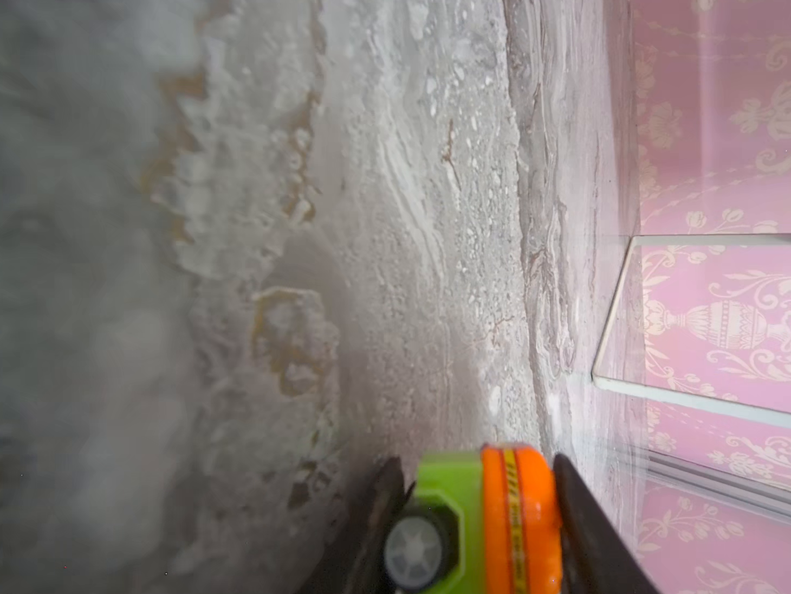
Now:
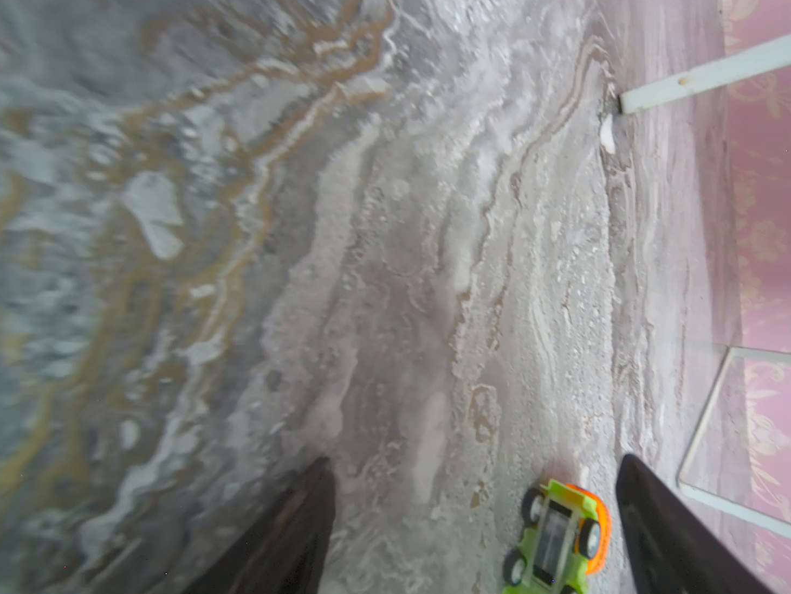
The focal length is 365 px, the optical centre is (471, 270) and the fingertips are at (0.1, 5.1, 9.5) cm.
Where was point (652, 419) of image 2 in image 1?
[568, 315]
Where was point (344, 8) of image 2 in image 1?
out of view
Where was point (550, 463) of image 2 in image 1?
[443, 395]
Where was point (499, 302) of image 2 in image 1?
[302, 125]
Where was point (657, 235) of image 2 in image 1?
[567, 90]
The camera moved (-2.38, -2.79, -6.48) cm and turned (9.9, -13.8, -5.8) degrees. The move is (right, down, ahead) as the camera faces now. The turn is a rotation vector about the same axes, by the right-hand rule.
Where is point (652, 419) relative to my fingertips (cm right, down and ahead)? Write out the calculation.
In image 1: (568, 315)
Lens distortion: small
Corrected for the turn = (568, 315) rotated by (-9.9, 13.8, 5.8) degrees = (668, 406)
Parallax in x = 668 - 652 = 16 px
Pixels from centre = 668 - 471 = 197 px
Depth = (focal length * move right - pixels from centre * move ahead) / parallax = (365 * (-2.38) - 197 * (-6.48)) / 16 = (-868.7 - (-1276.56)) / 16 = 407.86 / 16 = 25.5 cm
Right of the camera ~ 12.7 cm
Down from the camera ~ 9.7 cm
Offset = (right, down, depth) - fingertips = (12.7, 9.7, 25.5) - (0.1, 5.1, 9.5) = (12.6, 4.6, 16.0) cm
Between the fingers? no
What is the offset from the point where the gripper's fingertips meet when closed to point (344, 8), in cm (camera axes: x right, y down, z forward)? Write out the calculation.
In image 1: out of view, so can't triangulate
Depth ~ 10.1 cm
Right of the camera ~ -3.5 cm
Down from the camera ~ -6.7 cm
Offset = (right, down, depth) - fingertips = (-3.5, -6.7, 10.1) - (0.1, 5.1, 9.5) = (-3.6, -11.8, 0.6) cm
Between the fingers? no
